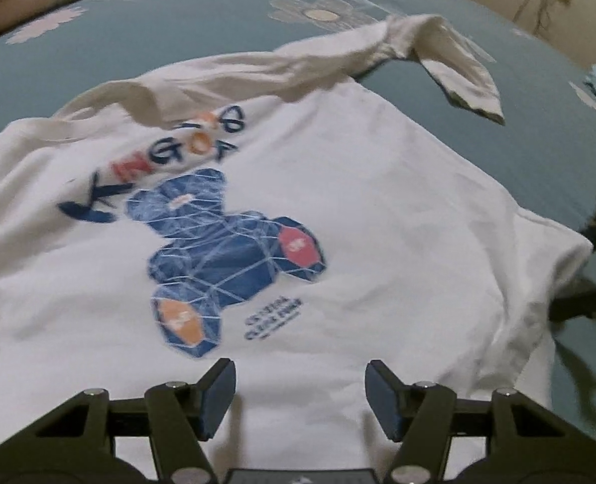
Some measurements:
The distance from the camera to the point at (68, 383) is 6.2 in.
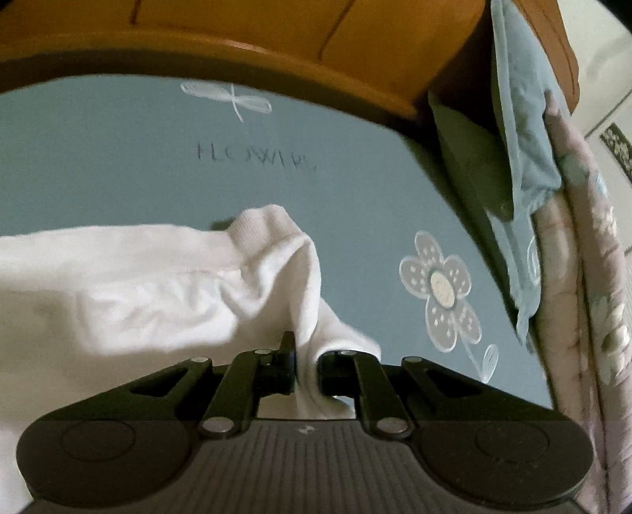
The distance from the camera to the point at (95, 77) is 8.9 in.
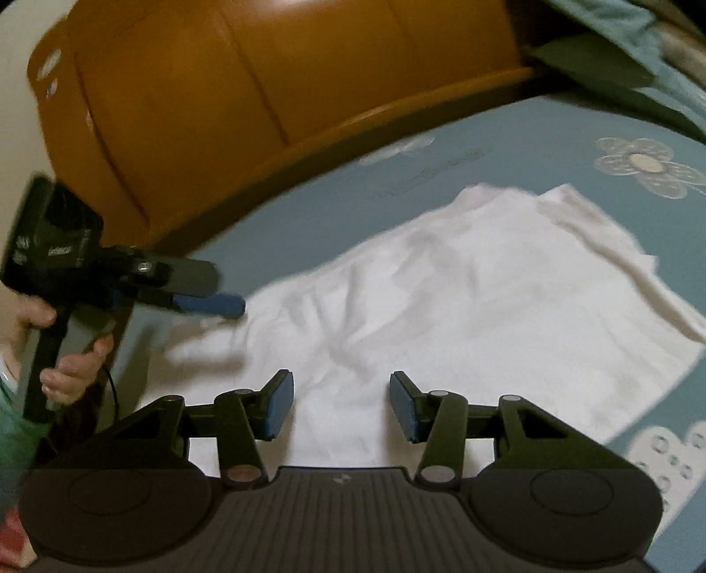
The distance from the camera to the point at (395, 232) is 11.3 in.
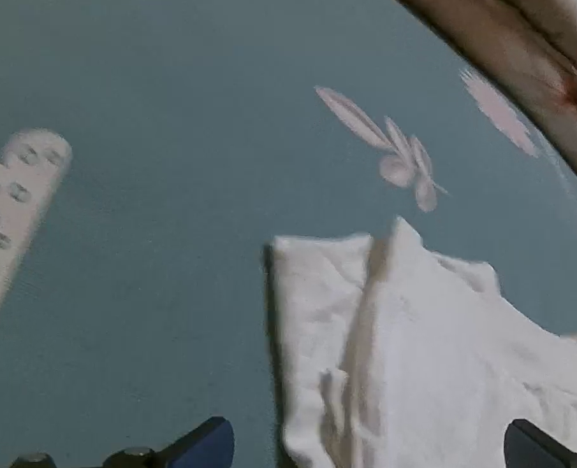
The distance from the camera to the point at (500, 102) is 23.1 in.
